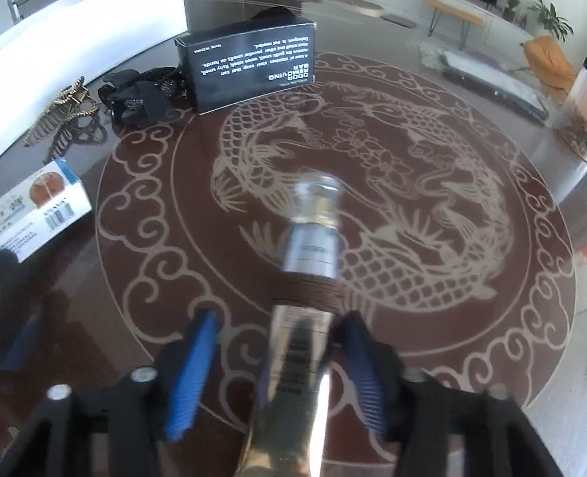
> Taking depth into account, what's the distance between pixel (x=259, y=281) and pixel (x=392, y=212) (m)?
About 0.084 meters apart.
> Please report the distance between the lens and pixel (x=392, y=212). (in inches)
Pixel (x=392, y=212) sits about 6.4 inches away.
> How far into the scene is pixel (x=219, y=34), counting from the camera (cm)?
It's about 16.6 centimeters away.
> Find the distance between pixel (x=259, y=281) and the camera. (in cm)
Pixel (x=259, y=281) sits about 13.7 centimeters away.
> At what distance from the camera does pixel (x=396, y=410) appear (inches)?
Approximately 2.6 inches.
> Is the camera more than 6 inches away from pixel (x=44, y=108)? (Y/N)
Y
